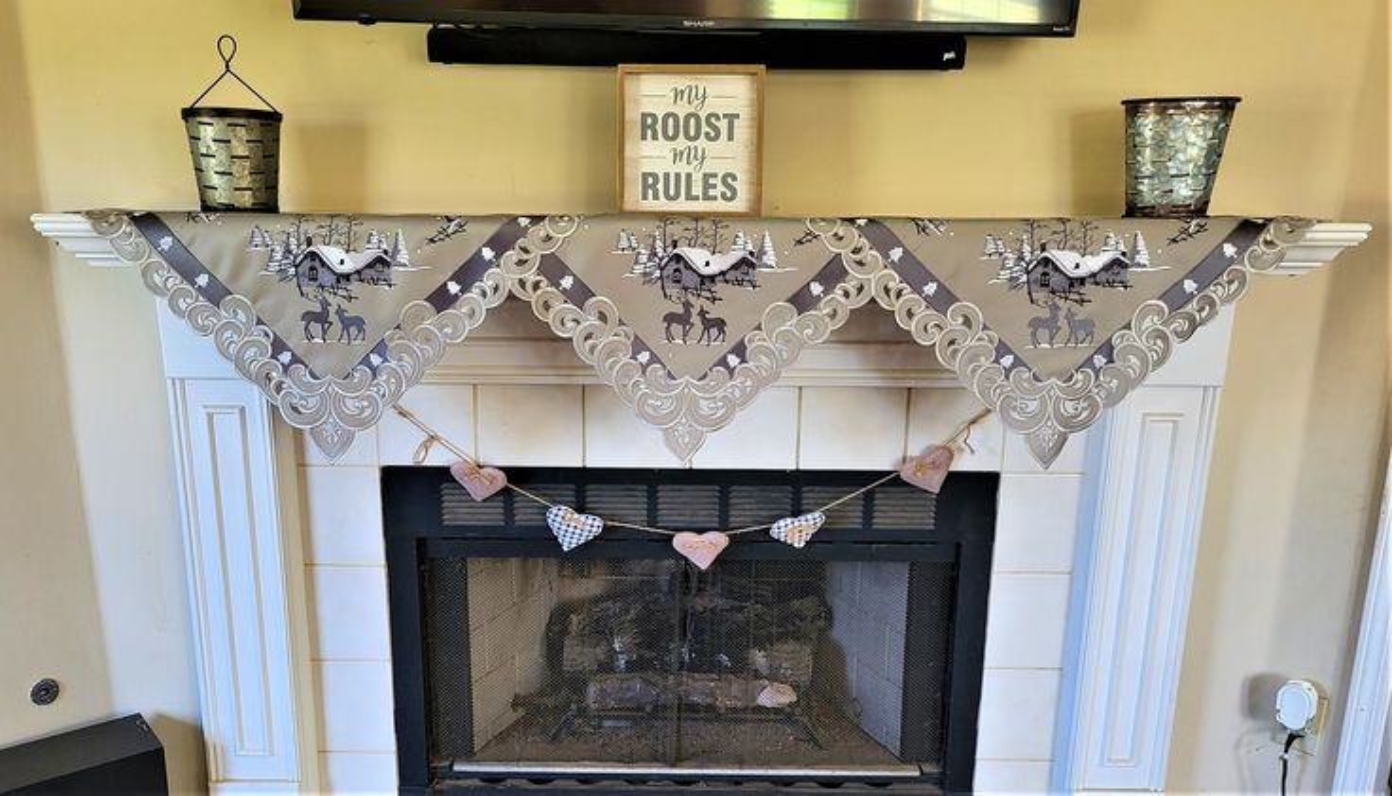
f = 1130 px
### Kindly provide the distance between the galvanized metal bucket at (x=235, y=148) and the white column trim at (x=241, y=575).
0.72 m

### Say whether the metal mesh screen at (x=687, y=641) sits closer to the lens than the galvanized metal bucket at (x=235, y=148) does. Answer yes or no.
no

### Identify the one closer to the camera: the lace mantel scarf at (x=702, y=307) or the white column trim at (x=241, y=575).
the lace mantel scarf

